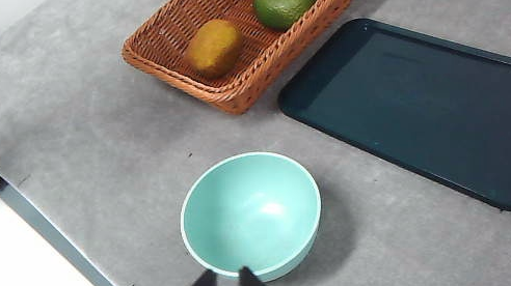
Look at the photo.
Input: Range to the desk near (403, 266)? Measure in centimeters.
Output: ~38.2 centimeters
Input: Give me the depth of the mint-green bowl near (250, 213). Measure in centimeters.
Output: ~43.0 centimeters
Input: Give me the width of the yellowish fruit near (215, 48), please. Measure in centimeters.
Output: ~5.5 centimeters
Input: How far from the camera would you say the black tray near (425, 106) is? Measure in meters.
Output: ~0.464 meters
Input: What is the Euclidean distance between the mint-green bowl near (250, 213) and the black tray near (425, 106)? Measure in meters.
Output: ~0.205 meters
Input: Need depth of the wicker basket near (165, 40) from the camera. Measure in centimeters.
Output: ~59.0 centimeters
